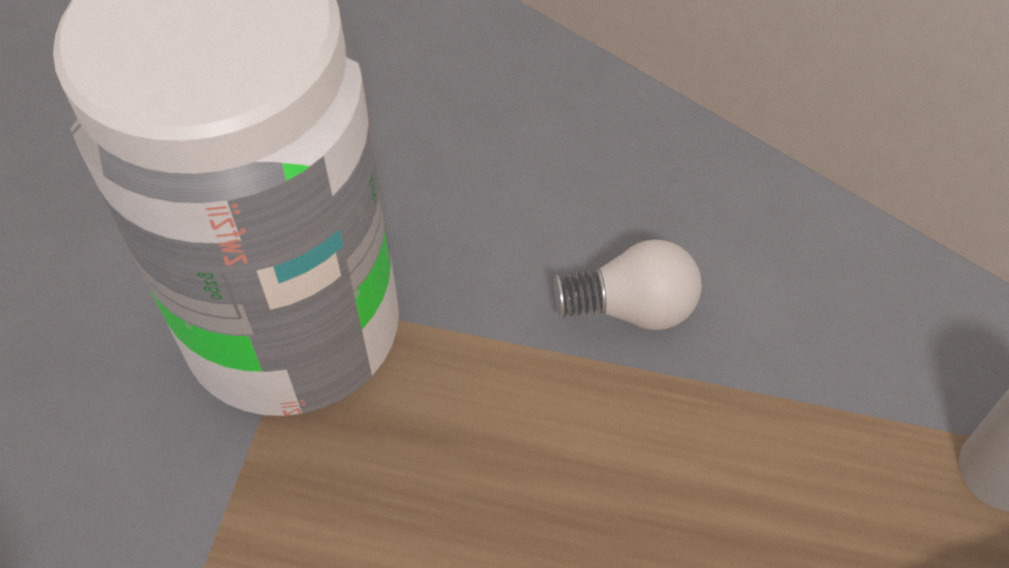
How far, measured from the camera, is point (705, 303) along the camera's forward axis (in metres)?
0.362

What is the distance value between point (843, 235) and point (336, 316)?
0.576 ft

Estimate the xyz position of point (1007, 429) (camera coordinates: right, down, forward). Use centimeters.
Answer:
(13.3, 3.8, 30.0)

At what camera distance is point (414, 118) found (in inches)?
15.91

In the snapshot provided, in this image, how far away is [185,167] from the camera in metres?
0.240

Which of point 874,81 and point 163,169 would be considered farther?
point 874,81

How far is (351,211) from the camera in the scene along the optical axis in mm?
278

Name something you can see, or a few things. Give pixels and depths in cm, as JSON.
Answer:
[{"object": "jar", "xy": [240, 187], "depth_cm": 24.6}]

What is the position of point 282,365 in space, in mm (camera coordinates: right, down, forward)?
(-61, 22, 310)

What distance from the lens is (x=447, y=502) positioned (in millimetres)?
327

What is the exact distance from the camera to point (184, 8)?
25.0cm

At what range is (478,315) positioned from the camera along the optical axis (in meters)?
0.360

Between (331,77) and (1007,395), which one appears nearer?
(331,77)

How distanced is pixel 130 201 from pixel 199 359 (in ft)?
0.251

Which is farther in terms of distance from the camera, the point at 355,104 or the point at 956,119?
the point at 956,119

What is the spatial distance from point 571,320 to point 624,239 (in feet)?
0.119

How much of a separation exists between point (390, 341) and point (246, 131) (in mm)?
121

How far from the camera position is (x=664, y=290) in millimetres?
336
